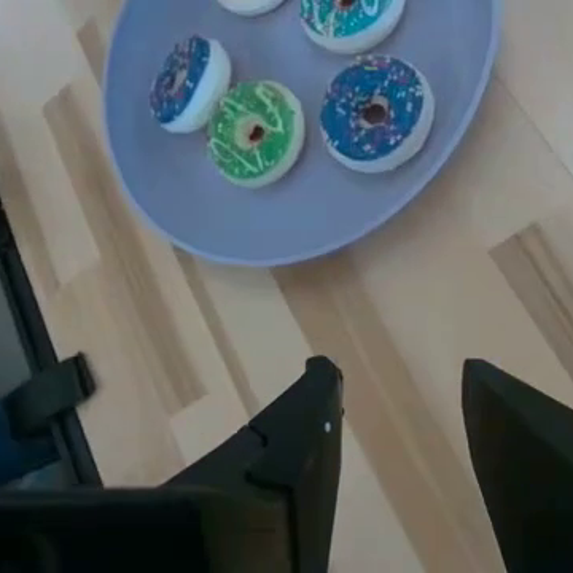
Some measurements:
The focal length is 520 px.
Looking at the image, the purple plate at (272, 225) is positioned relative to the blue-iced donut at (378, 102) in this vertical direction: down.
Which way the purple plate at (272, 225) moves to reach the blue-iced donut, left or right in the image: right.
